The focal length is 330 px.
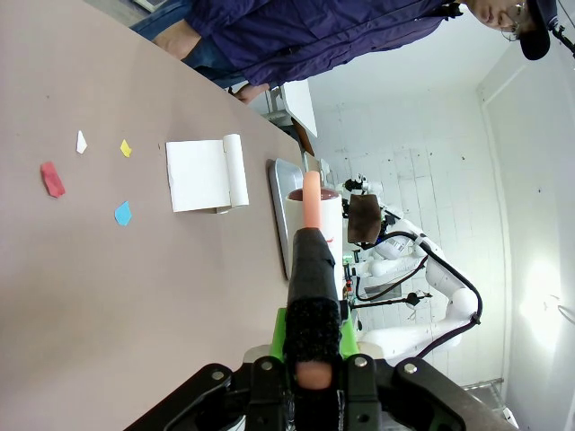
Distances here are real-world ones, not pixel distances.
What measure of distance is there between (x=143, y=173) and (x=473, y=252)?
167.01 inches

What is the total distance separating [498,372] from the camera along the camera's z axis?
3.485 m

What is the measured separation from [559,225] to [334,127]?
3084mm

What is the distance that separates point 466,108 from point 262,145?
4024 millimetres

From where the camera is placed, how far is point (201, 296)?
482mm

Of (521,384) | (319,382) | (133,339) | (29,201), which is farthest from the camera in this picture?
(521,384)

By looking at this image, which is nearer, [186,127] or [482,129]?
[186,127]

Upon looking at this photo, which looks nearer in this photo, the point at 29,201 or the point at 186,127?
the point at 29,201

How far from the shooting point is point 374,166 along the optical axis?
13.715 feet

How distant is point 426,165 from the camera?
3.960 metres

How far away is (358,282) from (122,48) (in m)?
2.412

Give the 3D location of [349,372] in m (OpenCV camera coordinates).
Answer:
(0.018, 0.045, 0.090)

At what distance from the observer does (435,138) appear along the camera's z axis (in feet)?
12.850

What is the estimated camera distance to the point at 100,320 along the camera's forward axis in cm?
28.8

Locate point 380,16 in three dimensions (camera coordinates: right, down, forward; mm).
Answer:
(205, -451, 604)

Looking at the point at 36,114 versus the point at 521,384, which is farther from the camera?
the point at 521,384

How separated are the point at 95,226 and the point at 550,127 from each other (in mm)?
3344

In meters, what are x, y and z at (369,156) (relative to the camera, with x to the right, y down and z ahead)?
(1.090, -0.852, 4.197)

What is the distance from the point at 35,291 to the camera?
22.0cm

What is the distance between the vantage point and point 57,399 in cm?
21.0

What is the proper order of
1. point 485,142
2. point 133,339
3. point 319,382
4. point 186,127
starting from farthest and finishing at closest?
point 485,142, point 186,127, point 133,339, point 319,382

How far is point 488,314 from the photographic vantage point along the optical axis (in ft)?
11.844

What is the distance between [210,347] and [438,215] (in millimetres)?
4017
